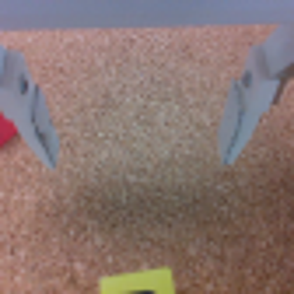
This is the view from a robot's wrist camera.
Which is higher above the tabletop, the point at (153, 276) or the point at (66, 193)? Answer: The point at (153, 276).
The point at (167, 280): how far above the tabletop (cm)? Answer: Approx. 3.4 cm.
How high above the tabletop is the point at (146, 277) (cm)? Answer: Approx. 3.4 cm.
